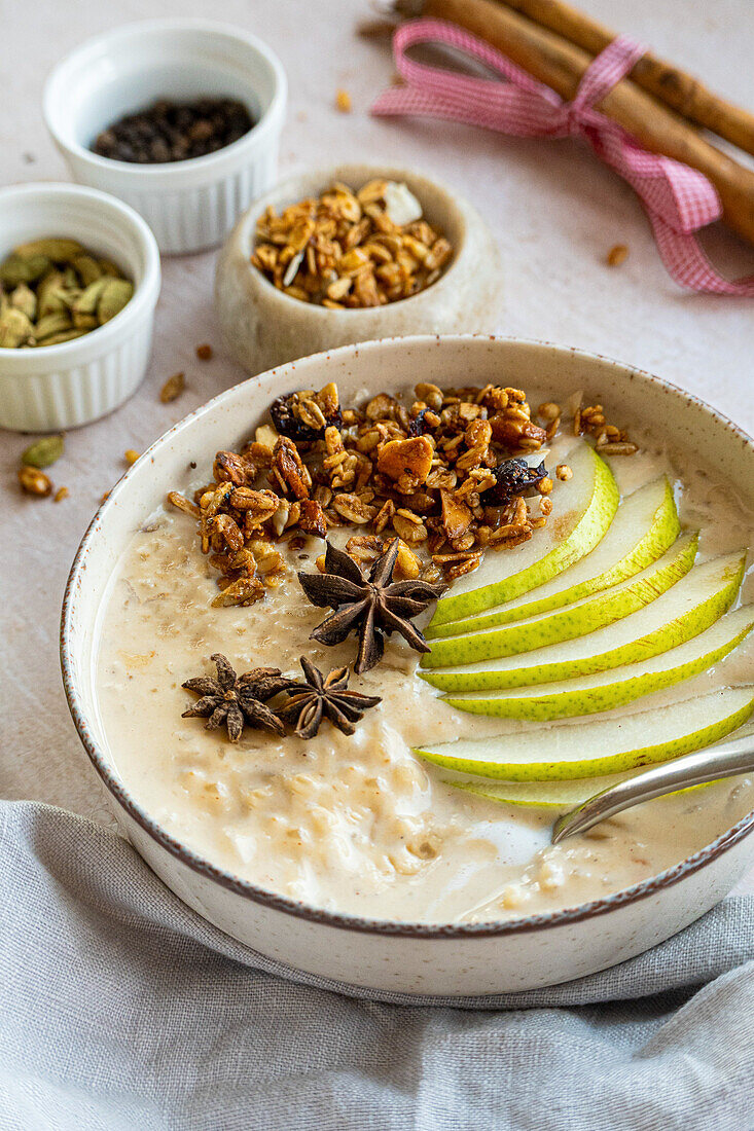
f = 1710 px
How far does the camera sit from the white ramekin at (177, 76)? Roughly is fine.

0.51 meters

is the camera less than 0.28 meters away from the green pear slice at (611, 640)
True or false?

false

Relative to the camera, is the star anise pod at (367, 603) nearer than the small stone bowl of granola at (353, 264)? True or false?

true

Could you work out the distance between the green pear slice at (611, 640) and the small stone bowl of granola at (353, 264)? Roughly is fine.

0.13 meters

Determine the distance from the white ramekin at (177, 76) to the star anise pod at (367, 603). Roughly is fine.

0.22 meters

